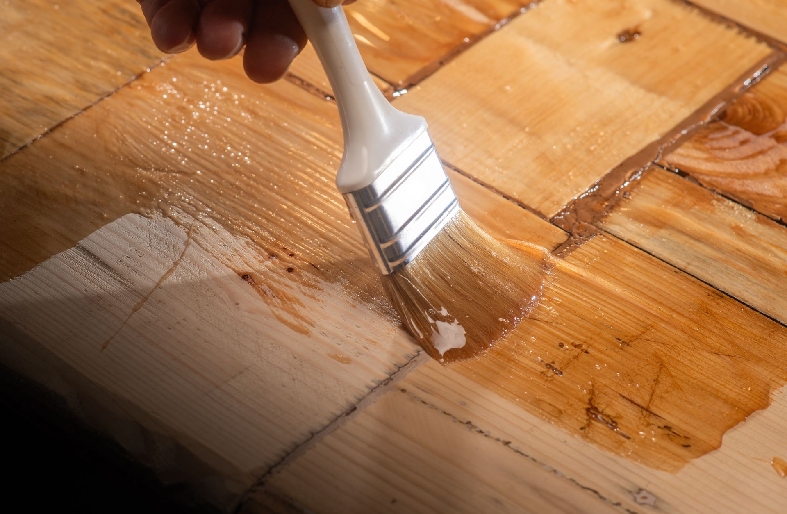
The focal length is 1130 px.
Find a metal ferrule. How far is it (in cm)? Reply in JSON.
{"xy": [403, 206], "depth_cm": 47.2}
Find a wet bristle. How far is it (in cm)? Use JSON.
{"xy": [465, 289], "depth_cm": 48.6}
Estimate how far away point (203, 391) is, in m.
0.455
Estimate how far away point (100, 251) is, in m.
0.505
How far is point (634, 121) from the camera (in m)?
0.576
